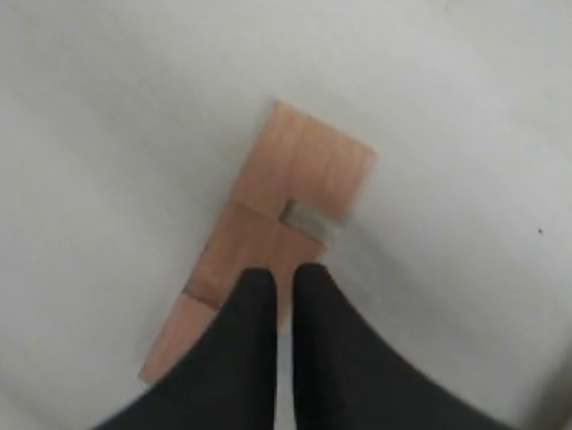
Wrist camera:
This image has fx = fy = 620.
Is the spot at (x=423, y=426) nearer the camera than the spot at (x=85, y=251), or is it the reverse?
the spot at (x=423, y=426)
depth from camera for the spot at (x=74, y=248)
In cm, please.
around 15.3 cm
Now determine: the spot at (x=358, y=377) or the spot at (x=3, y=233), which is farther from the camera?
the spot at (x=3, y=233)
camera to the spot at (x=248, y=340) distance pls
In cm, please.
around 8.9 cm
